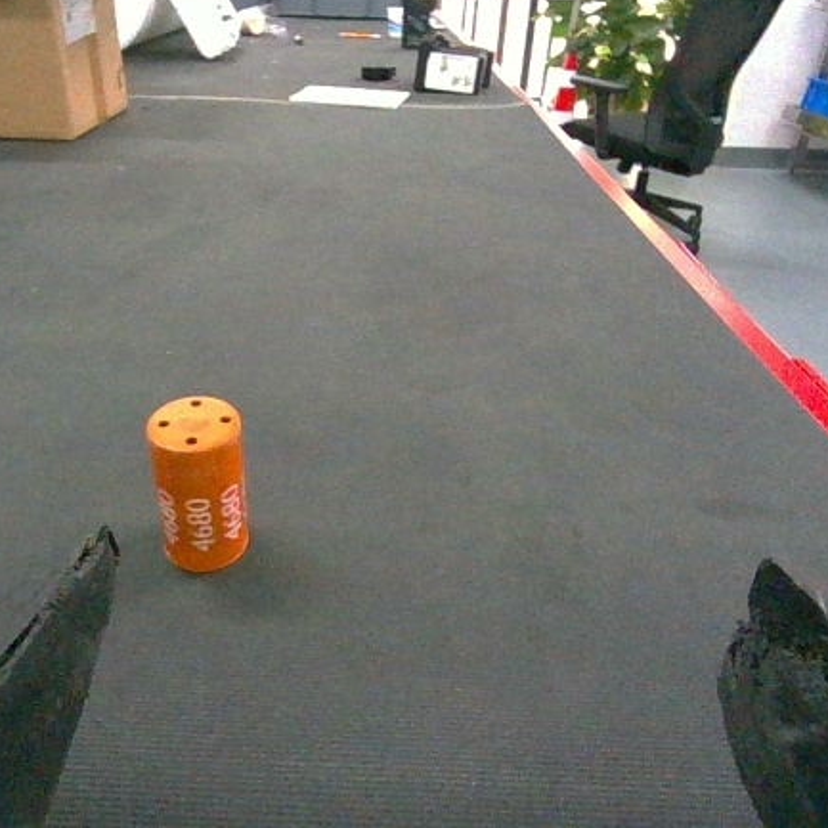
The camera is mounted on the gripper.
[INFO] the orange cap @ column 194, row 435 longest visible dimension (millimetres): 88
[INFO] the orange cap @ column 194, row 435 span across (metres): 0.041
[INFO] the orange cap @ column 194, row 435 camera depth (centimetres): 36.1
